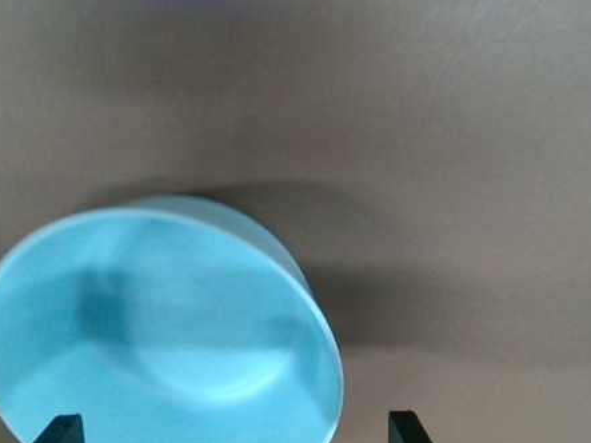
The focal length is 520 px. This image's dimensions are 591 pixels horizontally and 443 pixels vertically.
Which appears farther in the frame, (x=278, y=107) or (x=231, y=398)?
(x=231, y=398)

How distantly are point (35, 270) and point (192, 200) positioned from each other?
59 millimetres

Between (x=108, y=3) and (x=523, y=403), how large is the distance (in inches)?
8.44

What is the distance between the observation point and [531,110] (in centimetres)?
16.8

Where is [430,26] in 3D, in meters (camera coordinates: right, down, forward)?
(0.041, -0.059, 0.160)

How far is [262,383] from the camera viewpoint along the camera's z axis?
0.211 m

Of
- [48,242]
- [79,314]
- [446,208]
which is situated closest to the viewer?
[48,242]

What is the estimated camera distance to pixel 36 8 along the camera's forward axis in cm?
16.3

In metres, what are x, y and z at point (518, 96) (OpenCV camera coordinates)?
(0.070, -0.039, 0.166)

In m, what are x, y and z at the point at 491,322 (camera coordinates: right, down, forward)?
(0.074, 0.038, 0.198)

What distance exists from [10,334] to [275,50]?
0.134m

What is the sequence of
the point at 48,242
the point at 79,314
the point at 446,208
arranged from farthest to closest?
1. the point at 79,314
2. the point at 446,208
3. the point at 48,242

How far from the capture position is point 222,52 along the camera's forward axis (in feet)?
0.548

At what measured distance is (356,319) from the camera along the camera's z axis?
0.659 ft

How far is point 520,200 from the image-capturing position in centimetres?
17.9

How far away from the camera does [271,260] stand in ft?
0.514

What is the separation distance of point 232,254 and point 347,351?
2.40 inches

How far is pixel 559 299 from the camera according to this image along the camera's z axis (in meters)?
0.192

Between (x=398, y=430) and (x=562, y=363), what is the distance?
0.331 ft

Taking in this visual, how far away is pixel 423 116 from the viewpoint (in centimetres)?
17.0

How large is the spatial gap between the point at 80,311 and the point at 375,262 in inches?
4.65

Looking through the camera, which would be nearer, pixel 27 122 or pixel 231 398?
pixel 27 122

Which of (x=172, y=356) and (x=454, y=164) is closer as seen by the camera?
(x=454, y=164)
